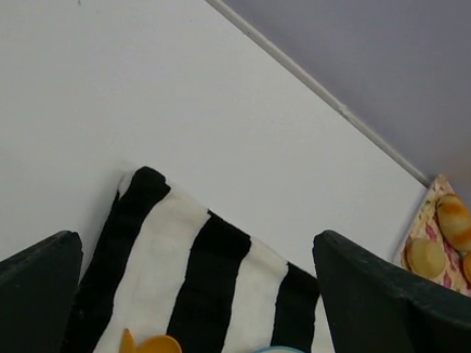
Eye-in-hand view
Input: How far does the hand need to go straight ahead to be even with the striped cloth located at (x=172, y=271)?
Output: 9.7 centimetres
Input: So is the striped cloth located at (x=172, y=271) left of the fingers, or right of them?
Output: left
